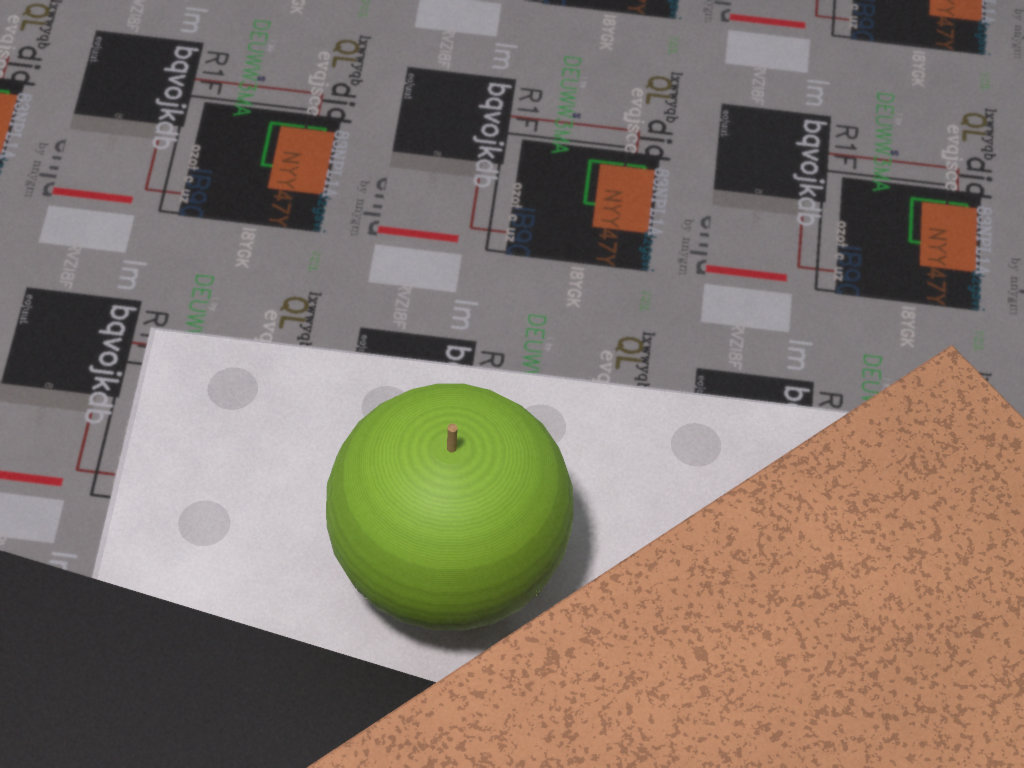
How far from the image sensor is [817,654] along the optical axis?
59.6 cm

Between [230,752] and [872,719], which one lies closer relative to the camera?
[872,719]

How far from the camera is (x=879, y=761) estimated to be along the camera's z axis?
1.910ft

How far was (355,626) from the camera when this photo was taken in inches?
26.87

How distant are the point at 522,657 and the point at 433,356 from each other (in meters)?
0.865

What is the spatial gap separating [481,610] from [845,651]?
0.102 metres

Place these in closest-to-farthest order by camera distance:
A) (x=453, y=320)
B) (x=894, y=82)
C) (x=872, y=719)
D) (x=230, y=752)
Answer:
(x=872, y=719) → (x=230, y=752) → (x=453, y=320) → (x=894, y=82)

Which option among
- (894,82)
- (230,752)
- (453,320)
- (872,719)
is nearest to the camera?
(872,719)

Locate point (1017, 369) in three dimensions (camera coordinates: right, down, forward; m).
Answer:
(0.294, -0.008, 1.463)

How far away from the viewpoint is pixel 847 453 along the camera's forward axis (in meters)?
0.626

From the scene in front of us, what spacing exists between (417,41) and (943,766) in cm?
105.3

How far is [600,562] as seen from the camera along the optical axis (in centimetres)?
69.6

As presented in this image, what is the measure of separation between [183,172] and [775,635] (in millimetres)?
972

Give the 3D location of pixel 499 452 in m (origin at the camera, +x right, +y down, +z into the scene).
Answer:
(-0.003, 0.018, 0.644)

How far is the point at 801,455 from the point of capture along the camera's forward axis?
2.052 feet

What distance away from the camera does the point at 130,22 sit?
1.577 m

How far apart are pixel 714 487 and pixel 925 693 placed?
13.2 centimetres

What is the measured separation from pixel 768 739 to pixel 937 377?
112 mm

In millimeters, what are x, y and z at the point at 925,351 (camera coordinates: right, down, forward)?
(241, -19, 1468)

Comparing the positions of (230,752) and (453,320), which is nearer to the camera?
(230,752)

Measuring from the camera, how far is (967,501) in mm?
620

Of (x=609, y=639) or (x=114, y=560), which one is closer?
(x=609, y=639)

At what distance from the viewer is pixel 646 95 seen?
1.561 meters
